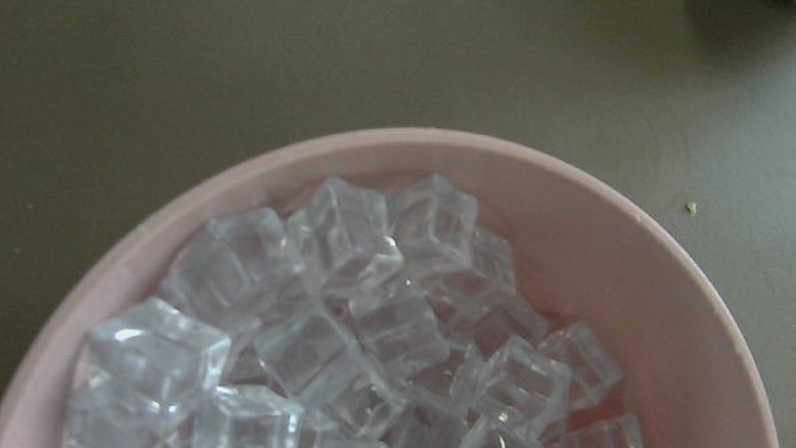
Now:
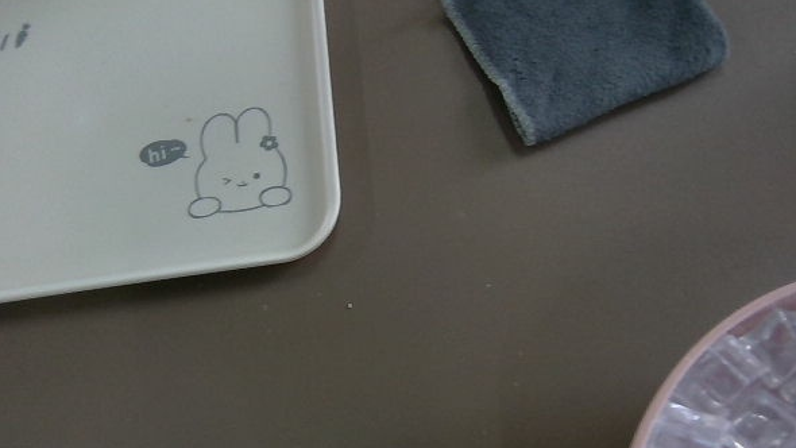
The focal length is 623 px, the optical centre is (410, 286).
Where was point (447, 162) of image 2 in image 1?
out of view
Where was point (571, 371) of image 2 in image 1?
[105, 242]
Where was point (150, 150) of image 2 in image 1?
out of view
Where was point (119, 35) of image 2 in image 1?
out of view
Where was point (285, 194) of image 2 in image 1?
out of view
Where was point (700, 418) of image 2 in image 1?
[186, 329]
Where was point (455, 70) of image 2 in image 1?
out of view
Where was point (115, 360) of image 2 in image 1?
out of view
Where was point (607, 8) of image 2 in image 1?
out of view
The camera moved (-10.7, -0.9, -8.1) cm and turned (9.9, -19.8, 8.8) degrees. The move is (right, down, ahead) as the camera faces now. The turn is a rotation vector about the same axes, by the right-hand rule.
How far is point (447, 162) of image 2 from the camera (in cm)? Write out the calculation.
Match in image 1: out of view, so can't triangulate
Depth ≈ 35.2 cm
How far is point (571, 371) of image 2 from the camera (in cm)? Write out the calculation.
Match in image 1: (105, 242)
Lens distortion: small
Without the rotation = (105, 242) rotated by (-9.9, 19.8, -8.8) degrees = (345, 377)
Shift in x = 345 − 571 = -226 px
Pixels from centre = 345 − 410 = -65 px
Depth = (focal length × move right − pixels from centre × move ahead) ÷ shift = (623 × (-10.7) − (-65) × (-8.1)) ÷ (-226) = (-6666.1 − 526.5) ÷ (-226) = -7192.6 ÷ (-226) = 31.8 cm
